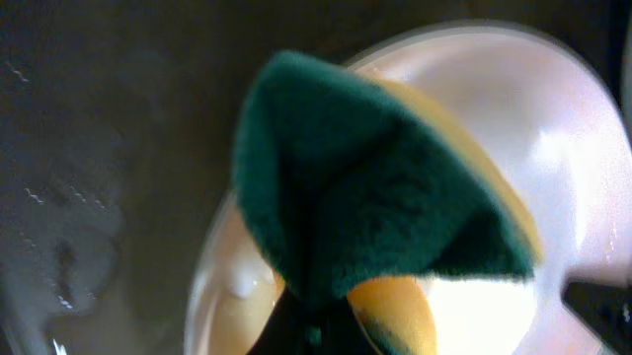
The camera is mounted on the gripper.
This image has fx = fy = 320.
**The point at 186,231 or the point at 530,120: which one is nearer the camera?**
The point at 186,231 is the nearer one.

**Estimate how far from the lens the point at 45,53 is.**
About 8.1 cm.

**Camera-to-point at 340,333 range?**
6.0 cm or so.

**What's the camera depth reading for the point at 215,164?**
10.0 cm, roughly.

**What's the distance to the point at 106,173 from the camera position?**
The point at 106,173 sits about 9.0 cm away.

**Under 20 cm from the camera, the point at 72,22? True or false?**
true

